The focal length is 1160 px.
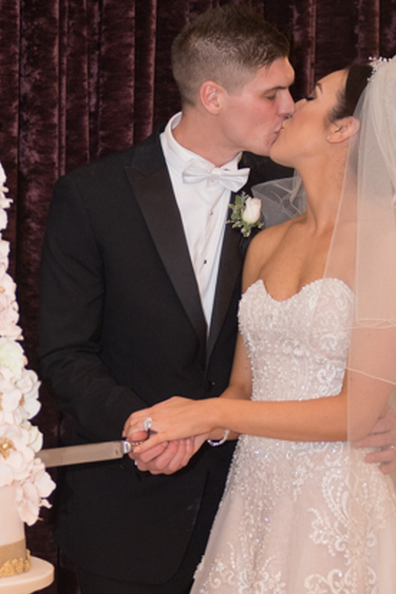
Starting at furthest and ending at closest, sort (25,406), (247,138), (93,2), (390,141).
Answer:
1. (93,2)
2. (247,138)
3. (390,141)
4. (25,406)

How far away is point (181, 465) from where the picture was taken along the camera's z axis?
2503 mm

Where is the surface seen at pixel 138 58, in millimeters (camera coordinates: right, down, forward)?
(-179, -700, 3494)

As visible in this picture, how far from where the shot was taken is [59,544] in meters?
2.89

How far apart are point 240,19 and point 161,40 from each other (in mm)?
645

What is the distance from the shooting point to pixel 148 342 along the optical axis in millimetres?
2771

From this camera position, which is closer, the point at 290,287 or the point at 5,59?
the point at 290,287

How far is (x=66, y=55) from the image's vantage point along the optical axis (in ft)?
11.1

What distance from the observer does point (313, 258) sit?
8.31ft

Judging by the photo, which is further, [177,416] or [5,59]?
[5,59]

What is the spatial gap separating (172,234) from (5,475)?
42.0 inches

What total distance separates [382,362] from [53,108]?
1.42 meters

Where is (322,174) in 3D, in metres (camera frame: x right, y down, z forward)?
(0.27, -0.26, 2.59)

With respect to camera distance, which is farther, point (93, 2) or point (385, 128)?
point (93, 2)

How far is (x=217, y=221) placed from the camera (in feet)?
9.35

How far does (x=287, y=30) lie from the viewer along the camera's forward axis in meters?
3.69

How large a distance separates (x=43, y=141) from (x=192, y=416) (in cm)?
120

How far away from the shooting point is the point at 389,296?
232 centimetres

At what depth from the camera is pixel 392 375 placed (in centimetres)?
234

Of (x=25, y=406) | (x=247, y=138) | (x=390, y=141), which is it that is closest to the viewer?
(x=25, y=406)

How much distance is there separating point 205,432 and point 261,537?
25 cm

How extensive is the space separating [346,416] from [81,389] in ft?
2.16

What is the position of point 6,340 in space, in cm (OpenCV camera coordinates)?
(-32, 7, 192)
